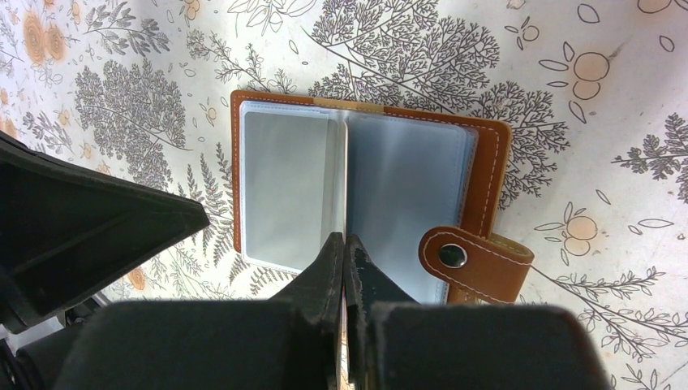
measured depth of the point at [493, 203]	5.8 inches.
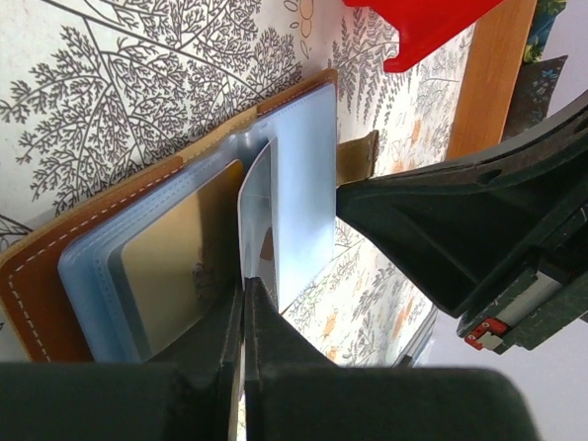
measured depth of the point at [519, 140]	7.0 inches.
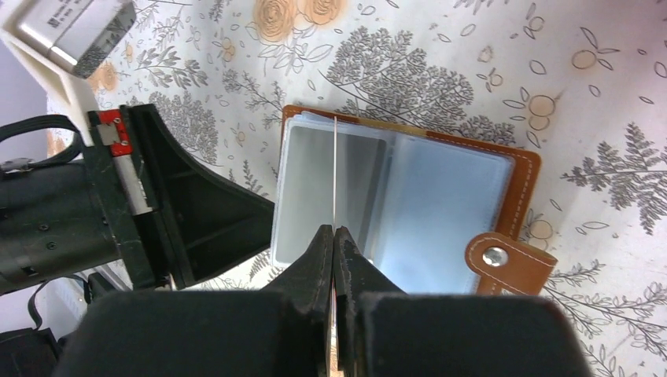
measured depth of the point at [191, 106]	11.6 inches.
